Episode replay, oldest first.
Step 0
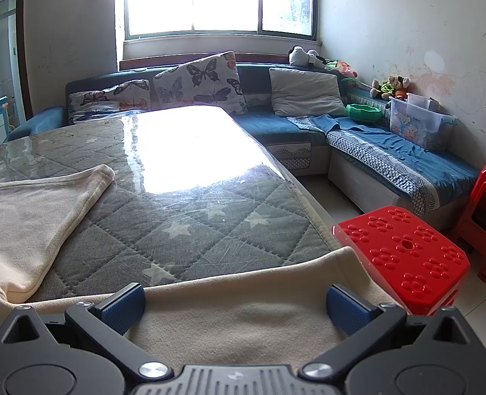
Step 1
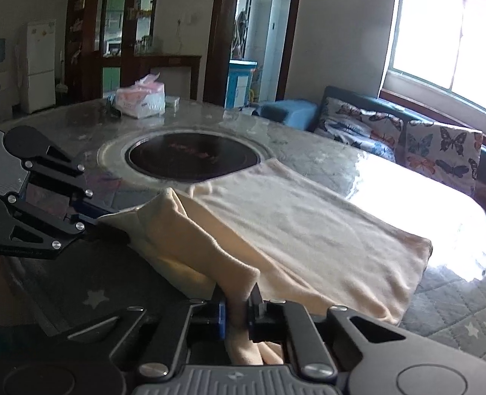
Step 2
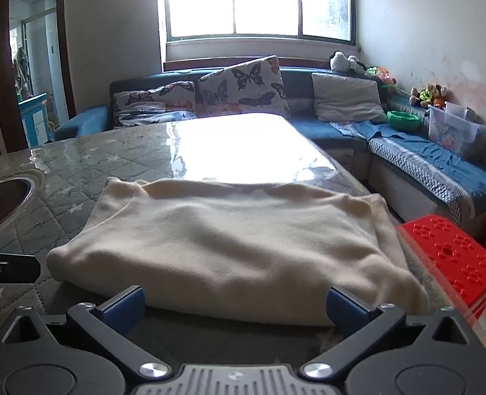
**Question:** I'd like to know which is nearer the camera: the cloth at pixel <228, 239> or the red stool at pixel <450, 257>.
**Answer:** cloth

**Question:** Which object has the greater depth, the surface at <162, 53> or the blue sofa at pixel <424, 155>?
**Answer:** surface at <162, 53>

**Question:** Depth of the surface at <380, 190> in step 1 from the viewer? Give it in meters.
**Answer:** 0.46

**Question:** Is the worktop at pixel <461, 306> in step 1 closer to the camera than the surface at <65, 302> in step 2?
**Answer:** no

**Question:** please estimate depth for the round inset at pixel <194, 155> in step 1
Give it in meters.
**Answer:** 0.48

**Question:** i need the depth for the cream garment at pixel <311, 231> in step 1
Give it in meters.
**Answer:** 0.31

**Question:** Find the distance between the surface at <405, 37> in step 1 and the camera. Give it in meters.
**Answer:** 2.09

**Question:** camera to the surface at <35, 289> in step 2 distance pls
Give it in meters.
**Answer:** 0.18

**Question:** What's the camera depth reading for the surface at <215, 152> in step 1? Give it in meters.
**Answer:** 0.50

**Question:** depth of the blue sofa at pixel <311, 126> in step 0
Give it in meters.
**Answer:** 1.70

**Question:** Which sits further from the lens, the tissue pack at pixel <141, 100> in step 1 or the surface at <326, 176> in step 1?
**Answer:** tissue pack at pixel <141, 100> in step 1

